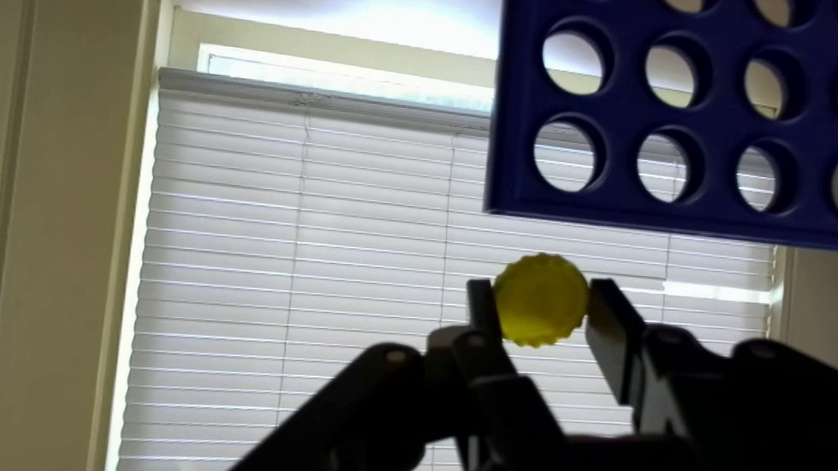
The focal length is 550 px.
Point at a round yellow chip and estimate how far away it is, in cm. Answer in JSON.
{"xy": [540, 288], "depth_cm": 16.2}
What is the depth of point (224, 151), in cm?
67.5
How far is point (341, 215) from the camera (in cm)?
69.9
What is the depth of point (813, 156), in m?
0.187
